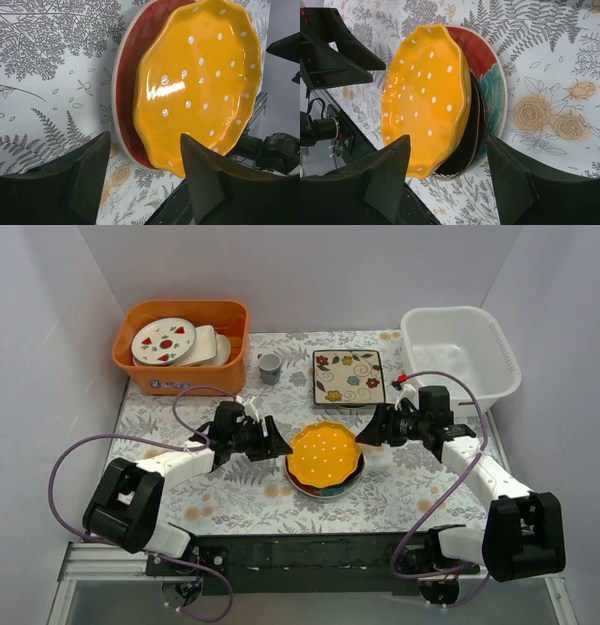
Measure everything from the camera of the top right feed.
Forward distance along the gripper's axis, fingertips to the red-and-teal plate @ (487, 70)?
105 mm.

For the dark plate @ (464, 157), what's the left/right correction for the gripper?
17 mm right.

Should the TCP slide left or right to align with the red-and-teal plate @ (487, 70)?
Right.

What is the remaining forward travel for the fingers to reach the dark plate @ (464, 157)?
13 mm.

